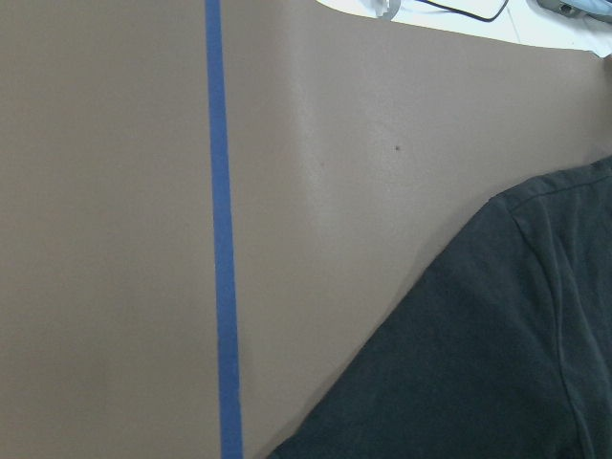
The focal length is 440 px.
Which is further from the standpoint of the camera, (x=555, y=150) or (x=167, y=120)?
(x=555, y=150)

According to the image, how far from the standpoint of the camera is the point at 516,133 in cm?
34.4

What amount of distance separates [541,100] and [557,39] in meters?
0.312

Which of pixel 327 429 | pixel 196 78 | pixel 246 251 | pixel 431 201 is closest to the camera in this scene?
pixel 327 429

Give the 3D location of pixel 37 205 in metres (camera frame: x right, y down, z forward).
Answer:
(-0.132, -0.013, 0.218)

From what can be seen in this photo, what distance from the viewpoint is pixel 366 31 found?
0.334 m

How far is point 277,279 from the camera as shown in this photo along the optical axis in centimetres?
24.2

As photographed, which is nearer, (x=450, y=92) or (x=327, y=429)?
(x=327, y=429)

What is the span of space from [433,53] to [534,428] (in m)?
0.271

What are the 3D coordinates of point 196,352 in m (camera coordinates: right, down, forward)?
(-0.053, 0.058, 0.216)

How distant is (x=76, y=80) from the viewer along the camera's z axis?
24.8cm

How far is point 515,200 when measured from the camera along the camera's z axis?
307 millimetres

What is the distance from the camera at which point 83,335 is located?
0.668 feet

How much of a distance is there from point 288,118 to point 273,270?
4.00 inches

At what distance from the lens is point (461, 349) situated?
0.835ft

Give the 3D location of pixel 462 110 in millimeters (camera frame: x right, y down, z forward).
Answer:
(117, -92, 335)

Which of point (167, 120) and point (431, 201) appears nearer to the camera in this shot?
point (167, 120)

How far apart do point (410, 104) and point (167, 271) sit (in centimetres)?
20.6

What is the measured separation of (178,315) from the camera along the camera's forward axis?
8.64 inches

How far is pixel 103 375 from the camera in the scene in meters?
0.200

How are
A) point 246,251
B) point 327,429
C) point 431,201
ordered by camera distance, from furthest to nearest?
1. point 431,201
2. point 246,251
3. point 327,429

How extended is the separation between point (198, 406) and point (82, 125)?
0.159m

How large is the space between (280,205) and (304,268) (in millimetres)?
40
